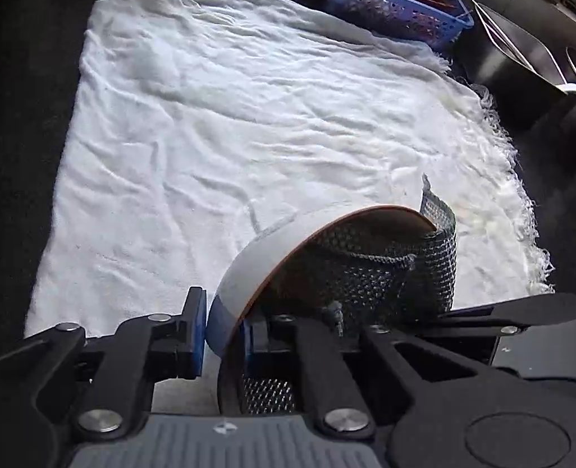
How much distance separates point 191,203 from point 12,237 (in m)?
0.098

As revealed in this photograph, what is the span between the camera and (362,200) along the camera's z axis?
0.877 ft

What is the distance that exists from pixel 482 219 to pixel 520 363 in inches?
8.42

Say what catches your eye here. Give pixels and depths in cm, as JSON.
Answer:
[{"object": "white cloth", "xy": [226, 114], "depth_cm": 26.0}, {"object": "bowl", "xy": [254, 266], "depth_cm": 12.8}, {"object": "metal container", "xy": [523, 58], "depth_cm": 35.6}, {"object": "grey woven dishcloth", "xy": [383, 266], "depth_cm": 15.5}]

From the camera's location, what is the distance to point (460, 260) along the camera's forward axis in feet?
0.896

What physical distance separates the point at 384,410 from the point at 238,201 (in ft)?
0.574

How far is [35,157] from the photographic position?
0.662ft

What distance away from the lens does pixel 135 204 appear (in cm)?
21.2

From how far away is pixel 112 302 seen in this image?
0.186 meters

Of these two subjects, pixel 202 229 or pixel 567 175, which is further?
pixel 567 175

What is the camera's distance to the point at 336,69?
1.046 ft

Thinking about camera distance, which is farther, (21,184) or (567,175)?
(567,175)

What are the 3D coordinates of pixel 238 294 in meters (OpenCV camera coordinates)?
(-0.015, 0.018, 0.125)

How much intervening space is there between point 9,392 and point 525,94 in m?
0.477

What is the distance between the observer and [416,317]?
170mm

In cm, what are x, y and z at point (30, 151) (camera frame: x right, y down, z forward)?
(-14.4, -4.5, 20.2)

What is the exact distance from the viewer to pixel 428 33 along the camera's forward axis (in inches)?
14.58

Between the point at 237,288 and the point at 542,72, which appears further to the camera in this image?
the point at 542,72
